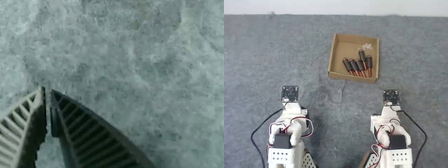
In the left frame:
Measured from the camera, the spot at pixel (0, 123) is ten centimetres away.
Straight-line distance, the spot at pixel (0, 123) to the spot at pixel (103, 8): seven centimetres.
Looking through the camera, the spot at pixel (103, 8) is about fourteen centimetres away.
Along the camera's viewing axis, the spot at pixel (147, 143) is fourteen centimetres out.
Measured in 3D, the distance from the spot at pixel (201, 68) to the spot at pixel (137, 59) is three centimetres.
